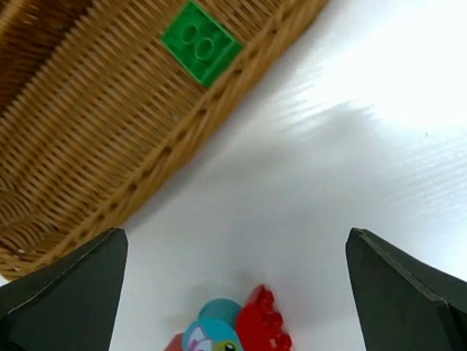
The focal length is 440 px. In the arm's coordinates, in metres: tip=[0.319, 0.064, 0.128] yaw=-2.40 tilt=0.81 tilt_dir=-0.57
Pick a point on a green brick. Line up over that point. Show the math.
Green brick: at (198, 42)
Going straight down, the gripper lands at: (294, 189)
Offset right in the picture ≈ -0.050 m
Offset up in the picture ≈ 0.089 m
Picture right, in the arm's axes = (cos(yaw), sin(yaw)) = (cos(-2.40), sin(-2.40)) = (-0.737, -0.675)
Picture up, in the arm's axes = (-sin(yaw), cos(yaw)) = (0.675, -0.737)
Move = offset right × picture right + offset up × picture up = -0.050 × (-0.737, -0.675) + 0.089 × (0.675, -0.737) = (0.097, -0.032) m
Goal = tip + move = (0.319, 0.064) + (0.097, -0.032) = (0.416, 0.032) m
Distance to move = √(0.097² + (-0.032)²) = 0.102 m
Lined up before moving (within 0.02 m)? 0.102 ≥ 0.02, so no
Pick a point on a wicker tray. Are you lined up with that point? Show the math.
Wicker tray: at (39, 134)
Going straight down, the gripper lands at: (294, 189)
Offset right in the picture ≈ -0.181 m
Offset up in the picture ≈ 0.038 m
Picture right, in the arm's axes = (cos(yaw), sin(yaw)) = (cos(-2.40), sin(-2.40)) = (-0.737, -0.675)
Picture up, in the arm's axes = (-sin(yaw), cos(yaw)) = (0.675, -0.737)
Move = offset right × picture right + offset up × picture up = -0.181 × (-0.737, -0.675) + 0.038 × (0.675, -0.737) = (0.159, 0.094) m
Goal = tip + move = (0.319, 0.064) + (0.159, 0.094) = (0.478, 0.158) m
Distance to move = √(0.159² + 0.094²) = 0.185 m
Lined up (within 0.02 m)? 0.185 ≥ 0.02, so no
